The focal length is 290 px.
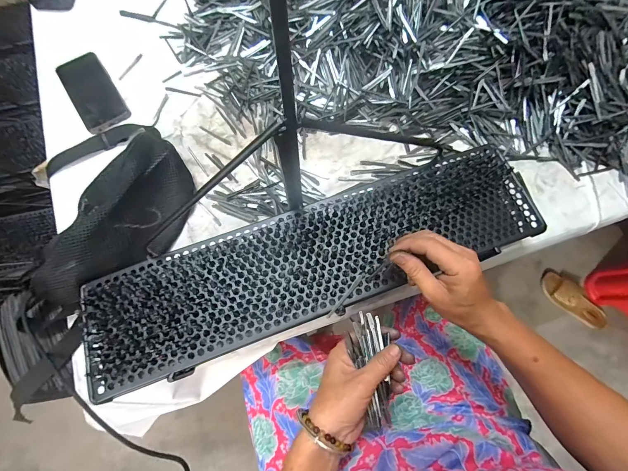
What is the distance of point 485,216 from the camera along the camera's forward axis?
39.8cm

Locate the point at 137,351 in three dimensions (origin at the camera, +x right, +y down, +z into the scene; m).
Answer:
(-0.204, 0.134, 0.339)

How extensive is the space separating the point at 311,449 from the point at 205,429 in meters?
0.819

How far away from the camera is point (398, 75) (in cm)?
51.9

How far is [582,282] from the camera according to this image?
1057mm

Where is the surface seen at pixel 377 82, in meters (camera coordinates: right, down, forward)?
(0.113, -0.273, 0.522)

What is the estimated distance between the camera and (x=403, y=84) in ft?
1.700

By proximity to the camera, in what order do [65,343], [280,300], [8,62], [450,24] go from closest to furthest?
[280,300]
[65,343]
[450,24]
[8,62]

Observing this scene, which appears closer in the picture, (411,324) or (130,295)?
(130,295)

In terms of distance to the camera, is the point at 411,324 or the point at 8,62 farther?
the point at 8,62

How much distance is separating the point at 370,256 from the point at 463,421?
0.219 meters

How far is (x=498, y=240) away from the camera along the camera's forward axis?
389 mm

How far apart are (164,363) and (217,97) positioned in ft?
1.457

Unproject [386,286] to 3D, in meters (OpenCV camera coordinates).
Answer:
(0.089, 0.064, 0.363)

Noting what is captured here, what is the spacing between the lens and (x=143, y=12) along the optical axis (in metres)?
0.592

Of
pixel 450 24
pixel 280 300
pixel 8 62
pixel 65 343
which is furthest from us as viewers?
pixel 8 62

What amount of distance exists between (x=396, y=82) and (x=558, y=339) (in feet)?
3.555

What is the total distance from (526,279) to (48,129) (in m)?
1.395

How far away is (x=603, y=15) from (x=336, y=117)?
46.4cm

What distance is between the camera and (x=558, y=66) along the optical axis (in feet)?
1.625

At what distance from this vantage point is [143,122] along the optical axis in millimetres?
508

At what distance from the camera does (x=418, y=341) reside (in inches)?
18.75

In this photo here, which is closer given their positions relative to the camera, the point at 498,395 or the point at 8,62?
the point at 498,395
